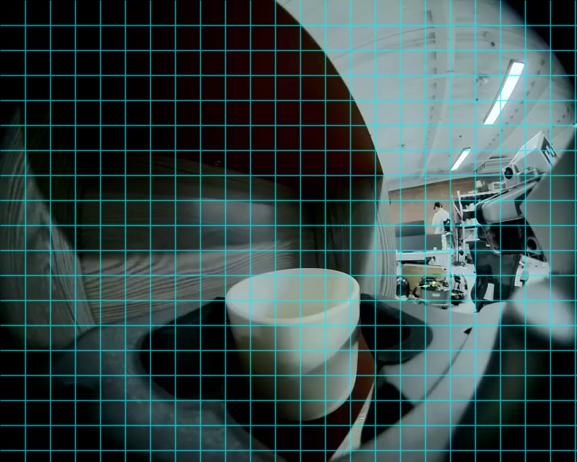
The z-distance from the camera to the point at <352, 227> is 217 mm.
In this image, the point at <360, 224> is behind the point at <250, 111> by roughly 141 mm.
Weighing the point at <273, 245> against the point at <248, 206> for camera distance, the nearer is the point at <248, 206>.
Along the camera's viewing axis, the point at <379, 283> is 185 mm out.
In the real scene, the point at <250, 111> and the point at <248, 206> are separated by 105 mm, point to point.
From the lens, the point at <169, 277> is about 89 mm away.
